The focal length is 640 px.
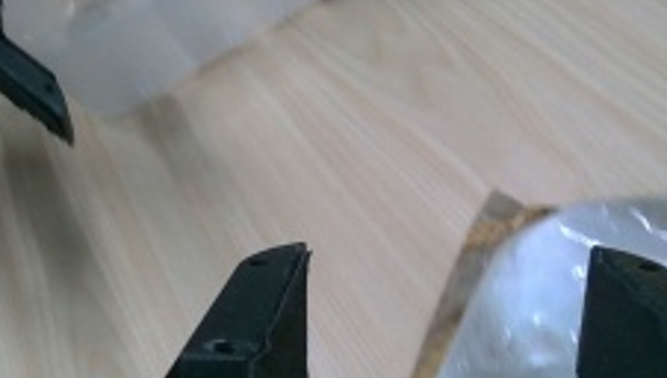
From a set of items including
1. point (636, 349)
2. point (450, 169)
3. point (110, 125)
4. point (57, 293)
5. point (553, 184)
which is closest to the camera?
point (636, 349)

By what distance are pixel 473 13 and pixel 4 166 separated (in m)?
0.254

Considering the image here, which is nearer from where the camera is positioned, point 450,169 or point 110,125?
point 450,169

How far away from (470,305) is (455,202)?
6.3cm

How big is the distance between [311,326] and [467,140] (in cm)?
9.8

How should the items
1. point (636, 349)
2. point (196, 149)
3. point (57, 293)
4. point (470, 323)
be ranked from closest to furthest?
point (636, 349)
point (470, 323)
point (57, 293)
point (196, 149)

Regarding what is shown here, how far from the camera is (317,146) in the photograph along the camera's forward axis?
0.286m

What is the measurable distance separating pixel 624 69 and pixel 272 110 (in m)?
0.156

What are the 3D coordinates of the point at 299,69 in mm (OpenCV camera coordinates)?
(-16, -58, 324)

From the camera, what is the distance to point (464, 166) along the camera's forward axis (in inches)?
9.91

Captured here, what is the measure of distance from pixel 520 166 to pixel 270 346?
0.188 metres

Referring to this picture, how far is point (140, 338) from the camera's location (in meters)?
0.253

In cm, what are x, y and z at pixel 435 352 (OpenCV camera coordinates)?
(3.1, 5.0, 19.0)

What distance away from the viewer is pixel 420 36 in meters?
0.309

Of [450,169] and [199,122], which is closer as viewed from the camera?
[450,169]

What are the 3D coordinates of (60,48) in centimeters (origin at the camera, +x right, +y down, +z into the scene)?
(-11.9, -6.1, 29.7)

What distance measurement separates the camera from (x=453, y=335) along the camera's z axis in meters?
0.184

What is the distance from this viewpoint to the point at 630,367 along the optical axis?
7.9cm

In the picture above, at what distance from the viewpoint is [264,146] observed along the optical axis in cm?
29.7

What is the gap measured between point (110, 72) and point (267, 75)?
2.87 inches

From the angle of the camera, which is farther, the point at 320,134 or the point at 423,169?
the point at 320,134

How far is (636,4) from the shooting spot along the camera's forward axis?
27.5 centimetres

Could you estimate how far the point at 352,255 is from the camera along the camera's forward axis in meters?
0.244
